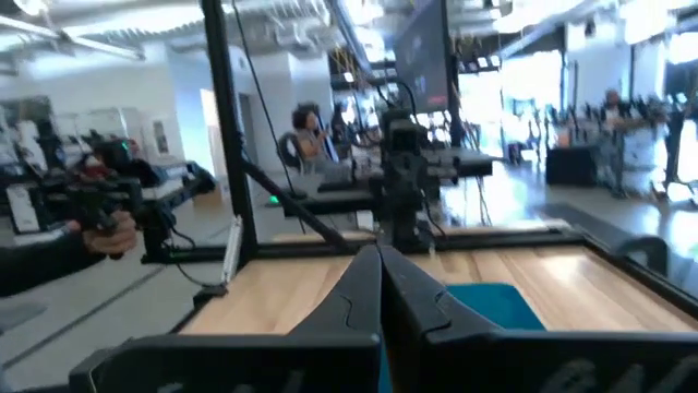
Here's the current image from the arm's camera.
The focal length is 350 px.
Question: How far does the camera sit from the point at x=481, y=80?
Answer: 4550 mm

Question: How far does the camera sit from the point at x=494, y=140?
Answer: 4664 mm

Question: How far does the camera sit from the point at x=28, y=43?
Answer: 3931 mm

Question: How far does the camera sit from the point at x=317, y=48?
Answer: 4669 mm

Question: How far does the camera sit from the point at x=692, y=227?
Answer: 2849 mm

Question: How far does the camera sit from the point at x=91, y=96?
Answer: 4114 mm

